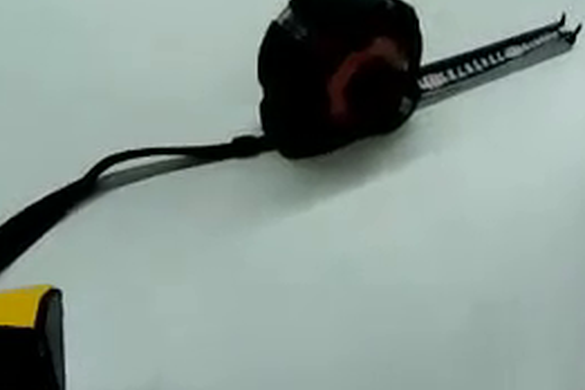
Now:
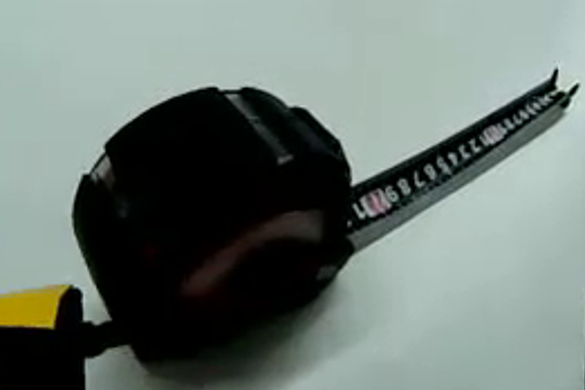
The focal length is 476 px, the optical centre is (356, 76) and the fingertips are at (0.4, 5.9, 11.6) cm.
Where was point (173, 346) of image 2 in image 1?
[307, 145]
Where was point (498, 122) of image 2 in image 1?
[517, 43]
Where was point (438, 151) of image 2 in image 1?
[473, 55]
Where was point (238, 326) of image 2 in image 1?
[347, 135]
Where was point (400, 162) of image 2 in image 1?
[447, 58]
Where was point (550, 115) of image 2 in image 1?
[558, 46]
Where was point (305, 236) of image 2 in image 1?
[396, 64]
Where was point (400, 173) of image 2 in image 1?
[448, 65]
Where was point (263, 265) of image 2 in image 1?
[372, 77]
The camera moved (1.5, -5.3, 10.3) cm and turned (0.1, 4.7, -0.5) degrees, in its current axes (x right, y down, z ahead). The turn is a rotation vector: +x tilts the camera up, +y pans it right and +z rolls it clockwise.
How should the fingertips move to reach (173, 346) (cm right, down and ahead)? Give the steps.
Match in image 1: (307, 145)
Lens distortion: too large to triangulate
Depth ~ 12.4 cm
Right of the camera ~ -5.7 cm
Down from the camera ~ 8.5 cm
From the fingertips = (right, down, depth) - fingertips = (-5.7, 8.5, 12.4) - (0.4, 5.9, 11.6) = (-6.1, 2.6, 0.8) cm
If I closed now, would that point be between the fingertips? no
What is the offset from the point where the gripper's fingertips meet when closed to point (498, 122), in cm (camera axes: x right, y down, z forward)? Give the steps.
Match in image 1: (517, 43)
Lens distortion: small
Without the rotation = (517, 43) rotated by (-0.1, -4.7, 0.5) degrees = (475, 46)
Shift in y = 46 - 122 = -76 px
Pixels from centre = 46 - 76 = -30 px
Depth = (focal length * move down - pixels from centre * move ahead) / shift = (476 * (-5.3) - (-30) * 10.3) / (-76) = (-2522.8 - (-309)) / (-76) = -2213.8 / (-76) = 29.1 cm
Right of the camera ~ 9.0 cm
Down from the camera ~ 2.9 cm
From the fingertips = (right, down, depth) - fingertips = (9.0, 2.9, 29.1) - (0.4, 5.9, 11.6) = (8.6, -3.0, 17.5) cm
If I closed now, would that point be between the fingertips? no
